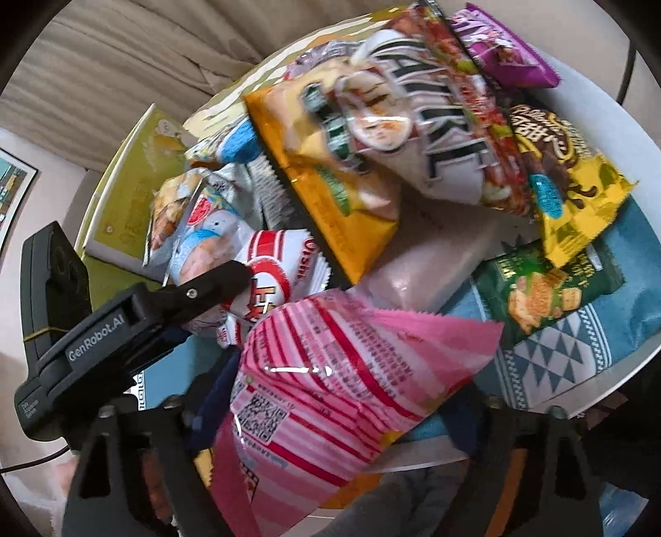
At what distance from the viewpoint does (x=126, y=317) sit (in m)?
0.07

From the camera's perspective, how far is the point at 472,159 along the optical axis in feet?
0.22

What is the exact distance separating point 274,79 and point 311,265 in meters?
0.94

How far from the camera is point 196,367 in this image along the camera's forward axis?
0.672 ft

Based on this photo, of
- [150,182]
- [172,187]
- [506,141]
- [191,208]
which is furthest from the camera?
[150,182]

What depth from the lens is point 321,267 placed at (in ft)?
0.40

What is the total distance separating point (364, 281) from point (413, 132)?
0.07 meters

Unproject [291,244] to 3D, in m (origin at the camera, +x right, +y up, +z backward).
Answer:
(-0.019, 0.019, -0.124)

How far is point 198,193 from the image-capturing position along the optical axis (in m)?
0.15

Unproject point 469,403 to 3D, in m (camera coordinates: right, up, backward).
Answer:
(0.047, -0.041, -0.070)

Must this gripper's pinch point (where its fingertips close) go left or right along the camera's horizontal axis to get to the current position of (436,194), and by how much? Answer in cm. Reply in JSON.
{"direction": "right", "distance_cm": 3.5}

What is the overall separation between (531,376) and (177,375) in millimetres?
296

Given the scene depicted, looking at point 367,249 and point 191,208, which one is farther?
point 191,208

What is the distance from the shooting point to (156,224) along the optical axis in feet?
0.57

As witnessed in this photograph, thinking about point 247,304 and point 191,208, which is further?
point 191,208

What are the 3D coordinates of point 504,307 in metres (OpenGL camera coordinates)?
(0.091, -0.013, -0.111)

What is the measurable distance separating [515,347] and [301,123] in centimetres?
14.0

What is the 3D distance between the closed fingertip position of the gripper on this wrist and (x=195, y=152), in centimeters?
18.0

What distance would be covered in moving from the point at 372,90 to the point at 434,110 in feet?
0.07

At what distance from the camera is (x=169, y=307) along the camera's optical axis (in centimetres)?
9.2

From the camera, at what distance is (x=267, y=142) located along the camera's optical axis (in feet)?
0.34

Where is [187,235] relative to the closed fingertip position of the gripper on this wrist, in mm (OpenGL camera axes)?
(-91, 66, -10)

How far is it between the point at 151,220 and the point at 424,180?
22.2cm

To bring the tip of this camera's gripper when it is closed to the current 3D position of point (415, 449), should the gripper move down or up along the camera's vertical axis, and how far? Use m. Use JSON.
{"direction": "down", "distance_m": 0.044}

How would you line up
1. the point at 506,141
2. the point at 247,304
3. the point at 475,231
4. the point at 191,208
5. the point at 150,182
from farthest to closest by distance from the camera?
1. the point at 150,182
2. the point at 191,208
3. the point at 247,304
4. the point at 475,231
5. the point at 506,141

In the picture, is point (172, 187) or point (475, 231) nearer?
point (475, 231)

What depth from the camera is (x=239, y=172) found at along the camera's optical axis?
0.15 meters
